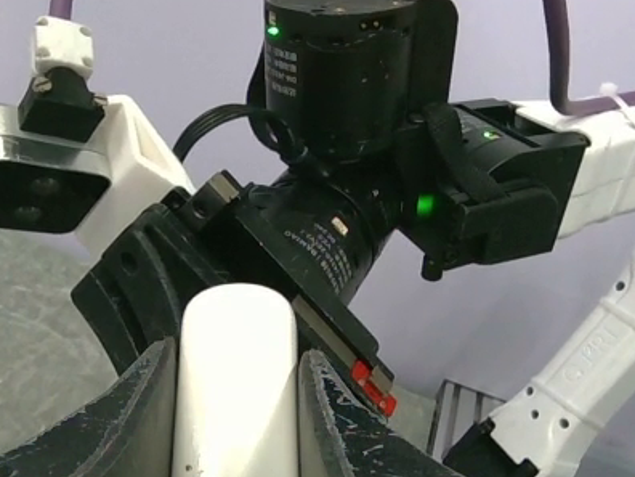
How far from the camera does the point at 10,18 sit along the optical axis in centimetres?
80.7

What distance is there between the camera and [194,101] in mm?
777

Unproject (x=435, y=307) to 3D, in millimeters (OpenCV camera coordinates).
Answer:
(145, 86, 787)

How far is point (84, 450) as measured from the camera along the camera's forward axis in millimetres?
79

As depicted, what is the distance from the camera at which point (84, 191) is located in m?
0.209

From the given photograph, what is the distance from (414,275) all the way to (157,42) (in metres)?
0.420

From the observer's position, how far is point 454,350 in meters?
0.801

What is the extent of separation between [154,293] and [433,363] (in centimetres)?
67.9

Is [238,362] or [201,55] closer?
[238,362]

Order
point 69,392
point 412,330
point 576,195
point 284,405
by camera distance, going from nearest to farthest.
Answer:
point 284,405 → point 576,195 → point 69,392 → point 412,330

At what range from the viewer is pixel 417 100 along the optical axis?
25.8 cm

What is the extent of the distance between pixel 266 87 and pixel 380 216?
69 mm

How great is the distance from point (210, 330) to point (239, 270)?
0.229 feet

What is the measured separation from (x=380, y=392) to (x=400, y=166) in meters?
0.111

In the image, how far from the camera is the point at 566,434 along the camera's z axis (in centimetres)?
45.6

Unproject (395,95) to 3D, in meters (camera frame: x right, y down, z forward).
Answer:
(0.028, -0.053, 0.241)

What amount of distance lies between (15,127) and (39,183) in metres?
0.019

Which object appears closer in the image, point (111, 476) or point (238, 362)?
point (111, 476)

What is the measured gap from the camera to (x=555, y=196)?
0.297m

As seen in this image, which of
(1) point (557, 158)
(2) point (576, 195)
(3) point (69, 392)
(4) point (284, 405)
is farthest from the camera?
(3) point (69, 392)

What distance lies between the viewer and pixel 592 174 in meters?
0.308

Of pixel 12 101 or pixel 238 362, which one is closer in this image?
pixel 238 362

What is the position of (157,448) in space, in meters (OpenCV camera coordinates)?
(-0.022, 0.029, 0.083)
